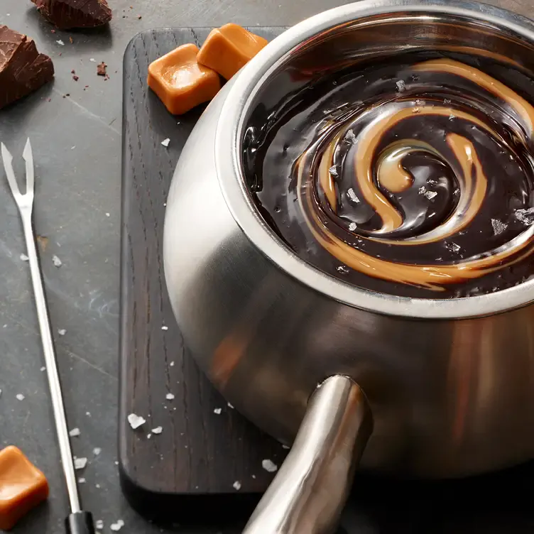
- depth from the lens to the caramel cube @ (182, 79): 430 millimeters.
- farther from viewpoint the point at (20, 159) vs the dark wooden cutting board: The point at (20, 159).
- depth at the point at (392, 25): 353 millimeters.
